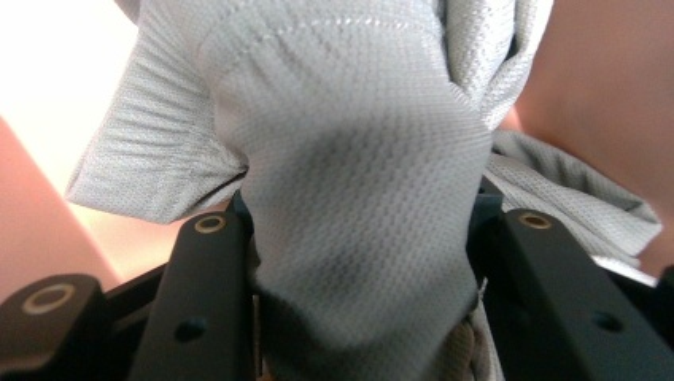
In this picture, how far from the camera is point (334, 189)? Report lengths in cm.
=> 6.5 centimetres
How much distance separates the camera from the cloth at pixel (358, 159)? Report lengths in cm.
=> 6.3 centimetres
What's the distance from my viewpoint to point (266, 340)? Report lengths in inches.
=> 2.8 inches
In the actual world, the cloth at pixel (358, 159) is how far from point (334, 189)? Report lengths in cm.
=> 0.7 centimetres
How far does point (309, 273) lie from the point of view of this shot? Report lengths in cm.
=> 6.5 centimetres
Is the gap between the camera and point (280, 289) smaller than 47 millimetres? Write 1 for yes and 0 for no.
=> 0
